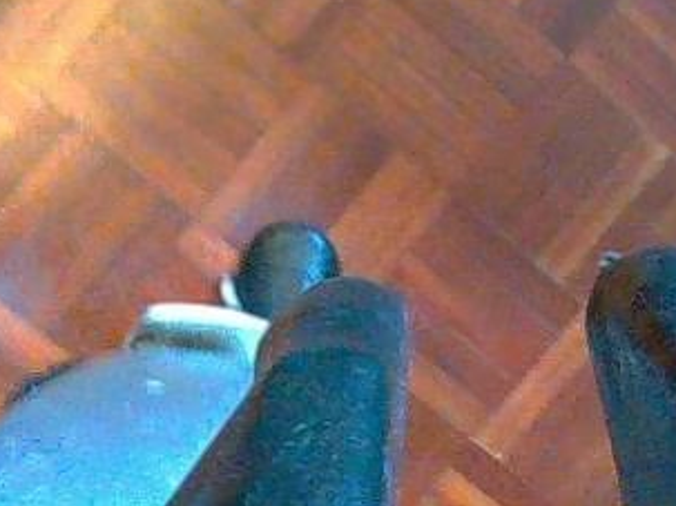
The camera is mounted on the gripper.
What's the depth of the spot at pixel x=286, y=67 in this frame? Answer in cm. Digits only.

65.1

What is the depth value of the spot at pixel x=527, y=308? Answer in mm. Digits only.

664

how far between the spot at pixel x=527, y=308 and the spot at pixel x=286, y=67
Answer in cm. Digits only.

25.0

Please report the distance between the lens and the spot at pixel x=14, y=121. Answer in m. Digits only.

0.664

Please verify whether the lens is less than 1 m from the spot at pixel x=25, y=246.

Yes.

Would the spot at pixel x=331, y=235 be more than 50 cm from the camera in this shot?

Yes.

